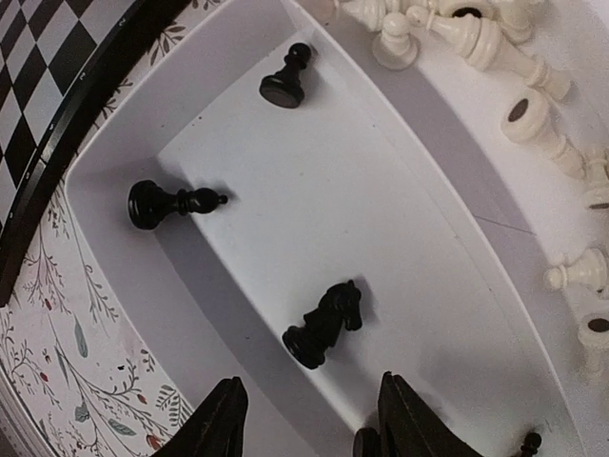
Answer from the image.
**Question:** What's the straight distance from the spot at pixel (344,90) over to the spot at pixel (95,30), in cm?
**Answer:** Approximately 12.5 cm.

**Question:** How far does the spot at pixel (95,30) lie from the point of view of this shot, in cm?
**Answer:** Looks like 11.4 cm.

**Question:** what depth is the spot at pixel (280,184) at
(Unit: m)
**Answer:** The depth is 0.114 m.

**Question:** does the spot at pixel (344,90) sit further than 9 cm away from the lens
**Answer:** Yes

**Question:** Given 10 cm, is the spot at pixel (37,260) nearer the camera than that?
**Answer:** No

